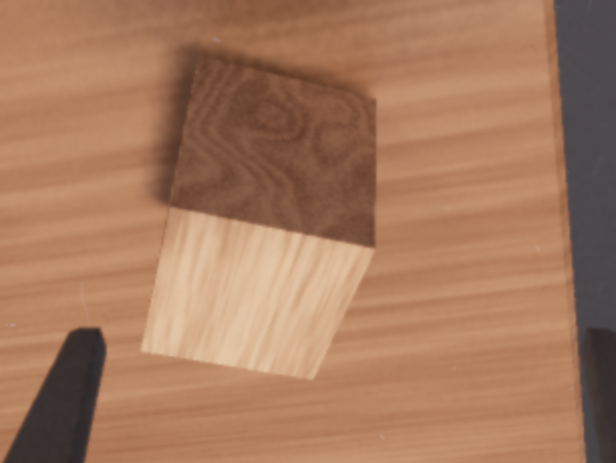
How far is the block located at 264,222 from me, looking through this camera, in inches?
about 6.4 in
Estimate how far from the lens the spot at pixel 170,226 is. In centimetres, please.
about 16.2 cm
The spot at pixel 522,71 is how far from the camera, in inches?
about 7.2 in
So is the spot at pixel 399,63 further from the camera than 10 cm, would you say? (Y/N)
Y
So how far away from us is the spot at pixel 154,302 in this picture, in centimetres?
about 17.9 cm
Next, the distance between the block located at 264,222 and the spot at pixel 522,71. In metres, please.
about 0.061 m
